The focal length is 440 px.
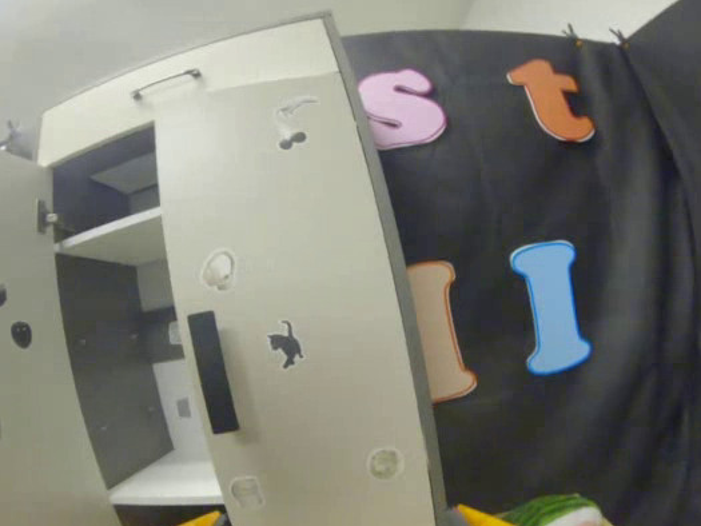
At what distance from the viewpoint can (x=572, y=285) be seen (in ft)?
2.984

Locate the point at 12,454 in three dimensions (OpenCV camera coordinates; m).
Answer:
(-0.485, 0.279, 0.411)

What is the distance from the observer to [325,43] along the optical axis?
649 millimetres

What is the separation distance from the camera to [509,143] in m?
0.957

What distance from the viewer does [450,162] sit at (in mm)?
957

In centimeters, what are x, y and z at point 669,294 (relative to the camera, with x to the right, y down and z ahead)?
(82.0, 4.2, 88.6)

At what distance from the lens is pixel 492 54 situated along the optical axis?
99.9 cm

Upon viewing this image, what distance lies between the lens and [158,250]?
2.799 feet

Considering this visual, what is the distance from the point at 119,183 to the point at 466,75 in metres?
0.883

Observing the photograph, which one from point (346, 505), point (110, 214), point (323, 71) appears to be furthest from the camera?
point (110, 214)

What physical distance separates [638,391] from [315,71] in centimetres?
107.4

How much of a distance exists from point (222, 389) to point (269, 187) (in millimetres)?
290

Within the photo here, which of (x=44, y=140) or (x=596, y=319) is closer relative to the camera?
(x=44, y=140)

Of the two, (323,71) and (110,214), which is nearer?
(323,71)

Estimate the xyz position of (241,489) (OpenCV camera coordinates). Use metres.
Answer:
(-0.145, 0.332, 0.479)

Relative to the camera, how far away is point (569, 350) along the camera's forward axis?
0.889 meters

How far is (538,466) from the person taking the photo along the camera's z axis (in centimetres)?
86.5

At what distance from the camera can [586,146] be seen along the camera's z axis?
95.1cm

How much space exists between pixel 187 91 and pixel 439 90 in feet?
1.984

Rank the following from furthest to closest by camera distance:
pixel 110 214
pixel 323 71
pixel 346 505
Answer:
pixel 110 214 → pixel 323 71 → pixel 346 505

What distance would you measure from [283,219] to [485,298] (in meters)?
0.556

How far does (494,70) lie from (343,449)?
1.064m

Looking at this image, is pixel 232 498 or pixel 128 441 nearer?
pixel 232 498
